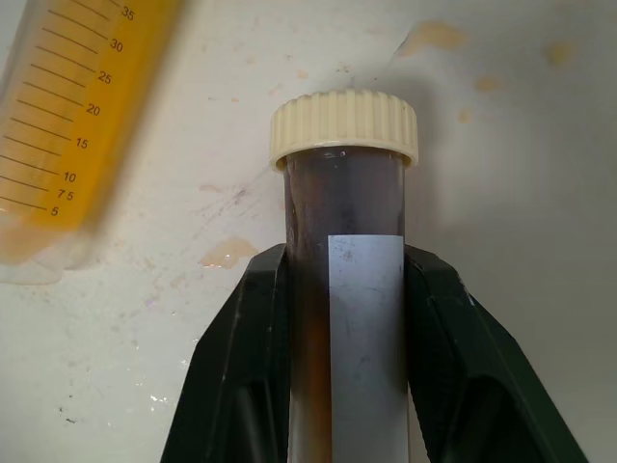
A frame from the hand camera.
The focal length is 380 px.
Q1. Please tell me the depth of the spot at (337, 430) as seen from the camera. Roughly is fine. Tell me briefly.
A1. 74 mm.

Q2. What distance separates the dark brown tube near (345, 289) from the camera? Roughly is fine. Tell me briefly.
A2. It's about 75 mm away.

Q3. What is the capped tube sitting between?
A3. The capped tube is between the two black gripper fingers.

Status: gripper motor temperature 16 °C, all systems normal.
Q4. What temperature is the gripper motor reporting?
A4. The gripper motor is reporting 16 °C.

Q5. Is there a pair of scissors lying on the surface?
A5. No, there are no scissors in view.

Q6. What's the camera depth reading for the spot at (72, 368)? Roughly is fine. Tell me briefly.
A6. I'd estimate 117 mm.

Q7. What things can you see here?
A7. A capped tube, a graduated container, black gripper fingers and a stained pale surface.

